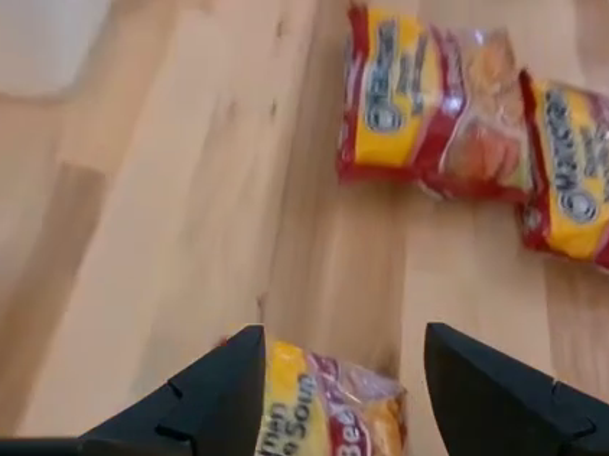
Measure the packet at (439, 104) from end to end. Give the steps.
Physical span ≈ 11.0 cm
Edges: (346, 97), (522, 111)
Span in pixels = sqrt((522 - 346)^2 + (111 - 97)^2) = 177 px
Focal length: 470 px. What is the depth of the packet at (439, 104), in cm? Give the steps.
Depth = focal length * physical span / span in pixels = 470 * 11.0 / 177 = 29.2 cm
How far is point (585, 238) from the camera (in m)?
0.264
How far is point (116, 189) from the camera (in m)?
0.265
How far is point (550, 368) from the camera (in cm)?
25.7
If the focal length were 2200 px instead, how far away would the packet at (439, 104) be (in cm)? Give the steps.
Depth = focal length * physical span / span in pixels = 2200 * 11.0 / 177 = 136.7 cm
